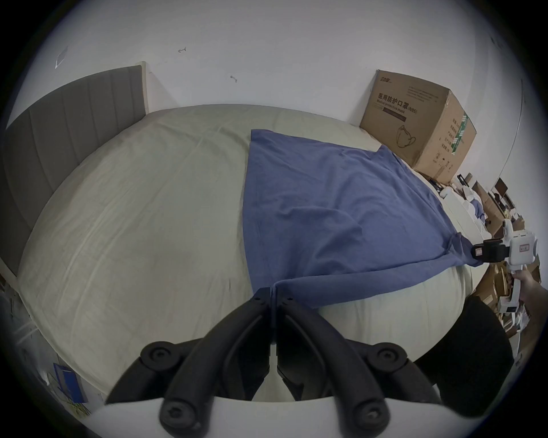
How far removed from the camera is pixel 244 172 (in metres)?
0.29

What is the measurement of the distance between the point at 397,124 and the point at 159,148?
1.12m

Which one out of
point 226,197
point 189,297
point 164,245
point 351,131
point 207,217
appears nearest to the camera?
point 189,297

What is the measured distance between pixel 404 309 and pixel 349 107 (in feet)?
4.05

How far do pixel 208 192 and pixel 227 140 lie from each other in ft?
0.71

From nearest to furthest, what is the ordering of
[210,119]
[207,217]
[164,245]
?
[164,245] < [207,217] < [210,119]

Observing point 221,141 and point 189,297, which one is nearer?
point 189,297

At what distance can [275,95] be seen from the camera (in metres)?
0.82

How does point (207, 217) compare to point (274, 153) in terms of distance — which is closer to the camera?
point (207, 217)

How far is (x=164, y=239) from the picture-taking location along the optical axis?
176 millimetres

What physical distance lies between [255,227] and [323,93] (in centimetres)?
109.6

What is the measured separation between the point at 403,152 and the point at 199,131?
96.4 centimetres

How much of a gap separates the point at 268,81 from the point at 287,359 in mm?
1141

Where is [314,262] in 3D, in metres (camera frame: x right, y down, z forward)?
(0.047, 0.050, 0.181)

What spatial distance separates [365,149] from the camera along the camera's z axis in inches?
21.53

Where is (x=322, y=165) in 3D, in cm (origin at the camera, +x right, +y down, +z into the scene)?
(11.1, -12.6, 35.4)

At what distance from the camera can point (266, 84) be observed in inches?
29.94

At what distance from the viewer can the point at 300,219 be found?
0.22 metres

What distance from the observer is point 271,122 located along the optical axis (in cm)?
55.8

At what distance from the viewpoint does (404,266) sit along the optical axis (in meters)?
0.19

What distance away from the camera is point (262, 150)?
34.6cm

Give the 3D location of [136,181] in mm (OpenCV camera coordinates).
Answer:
(-271, -76, 239)

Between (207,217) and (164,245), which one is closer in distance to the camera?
(164,245)
